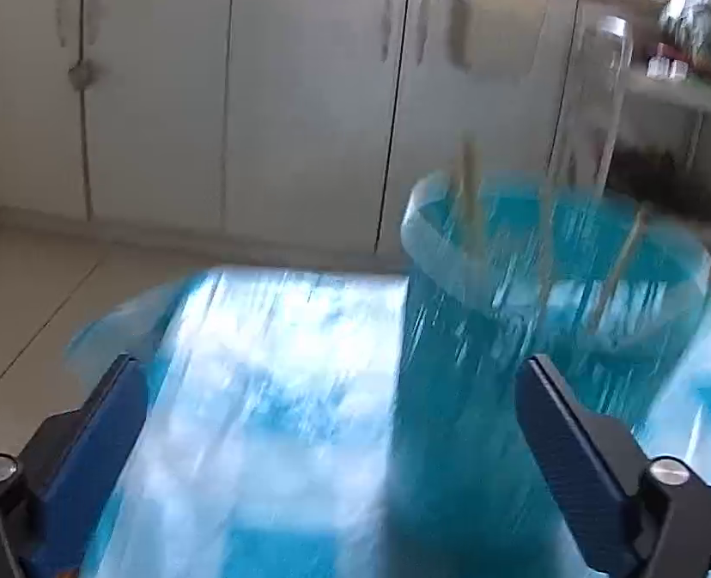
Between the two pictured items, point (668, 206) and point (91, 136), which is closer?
point (668, 206)

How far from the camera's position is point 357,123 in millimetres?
1133

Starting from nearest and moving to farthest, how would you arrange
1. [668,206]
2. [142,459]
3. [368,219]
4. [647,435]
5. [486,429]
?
[486,429], [142,459], [647,435], [668,206], [368,219]

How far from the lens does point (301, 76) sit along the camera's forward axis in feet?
3.545

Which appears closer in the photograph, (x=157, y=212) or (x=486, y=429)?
(x=486, y=429)

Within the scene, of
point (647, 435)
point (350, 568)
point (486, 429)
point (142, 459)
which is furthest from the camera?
point (647, 435)

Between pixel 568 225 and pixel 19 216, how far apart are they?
4.867ft

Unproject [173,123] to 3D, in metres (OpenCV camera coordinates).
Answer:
(-0.425, -0.381, 1.139)

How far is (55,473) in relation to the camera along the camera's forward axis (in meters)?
0.073

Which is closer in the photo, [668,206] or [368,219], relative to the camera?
[668,206]

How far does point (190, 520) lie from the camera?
0.242 metres

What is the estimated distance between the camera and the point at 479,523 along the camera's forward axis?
0.219 m

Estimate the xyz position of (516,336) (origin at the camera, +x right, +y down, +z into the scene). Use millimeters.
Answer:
(50, 16, 160)

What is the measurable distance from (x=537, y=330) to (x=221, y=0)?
110.0 cm

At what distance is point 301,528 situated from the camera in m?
0.250

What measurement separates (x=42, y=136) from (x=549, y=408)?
141.0 centimetres

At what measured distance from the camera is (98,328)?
0.502 metres

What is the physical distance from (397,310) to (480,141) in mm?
825

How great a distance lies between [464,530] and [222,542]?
0.380 feet

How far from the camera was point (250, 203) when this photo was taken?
124.3cm

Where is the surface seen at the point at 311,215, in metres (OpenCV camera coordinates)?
(-0.106, -0.176, 1.254)

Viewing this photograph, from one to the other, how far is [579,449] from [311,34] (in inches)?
43.74

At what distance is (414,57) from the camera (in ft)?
3.450
